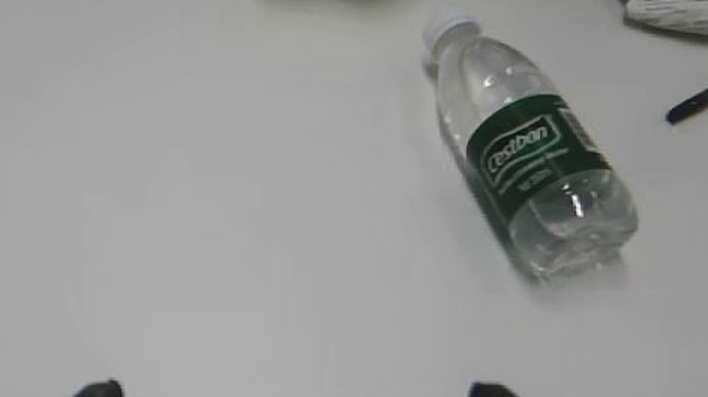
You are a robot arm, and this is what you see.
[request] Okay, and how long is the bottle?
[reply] ~17.0 centimetres
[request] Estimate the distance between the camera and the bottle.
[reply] ~36.6 centimetres
